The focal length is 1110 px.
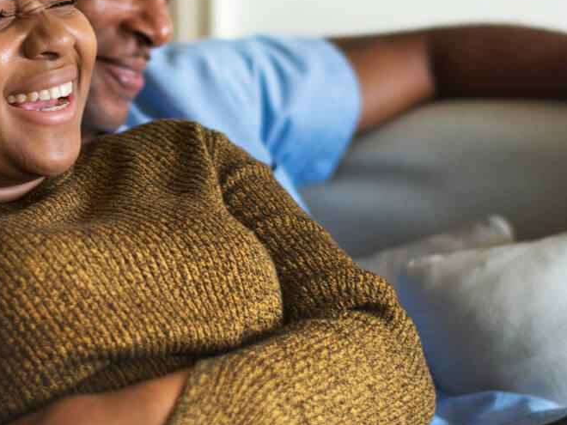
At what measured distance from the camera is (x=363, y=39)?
1.83 metres

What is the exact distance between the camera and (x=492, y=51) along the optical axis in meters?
1.74

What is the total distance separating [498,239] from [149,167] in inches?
25.4

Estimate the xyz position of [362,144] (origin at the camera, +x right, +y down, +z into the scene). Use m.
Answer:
(0.12, -0.11, 1.77)

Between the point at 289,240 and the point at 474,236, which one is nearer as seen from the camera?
the point at 289,240

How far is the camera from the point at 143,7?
149cm

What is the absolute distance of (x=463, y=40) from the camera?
1.76 metres

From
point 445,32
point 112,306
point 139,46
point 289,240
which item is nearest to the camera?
point 112,306

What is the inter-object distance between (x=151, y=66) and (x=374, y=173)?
40 cm

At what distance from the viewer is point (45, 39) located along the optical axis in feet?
3.32

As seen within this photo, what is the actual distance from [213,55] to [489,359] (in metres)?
0.61

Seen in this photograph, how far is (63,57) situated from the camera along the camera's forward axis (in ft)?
3.39

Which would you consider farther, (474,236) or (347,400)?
(474,236)

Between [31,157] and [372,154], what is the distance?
32.5 inches

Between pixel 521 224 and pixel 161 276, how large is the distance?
874mm

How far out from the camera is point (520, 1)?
1.99m

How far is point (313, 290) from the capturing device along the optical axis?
40.4 inches

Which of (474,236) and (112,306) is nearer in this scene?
(112,306)

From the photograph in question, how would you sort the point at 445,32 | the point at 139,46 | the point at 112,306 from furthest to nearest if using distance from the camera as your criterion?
the point at 445,32 > the point at 139,46 > the point at 112,306

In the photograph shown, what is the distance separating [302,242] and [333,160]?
0.71 meters

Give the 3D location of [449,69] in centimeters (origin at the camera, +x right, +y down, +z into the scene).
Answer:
(26, -23, 176)

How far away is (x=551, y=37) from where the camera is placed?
173 centimetres

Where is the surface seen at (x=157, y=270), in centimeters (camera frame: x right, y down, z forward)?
(-11, 5, 92)
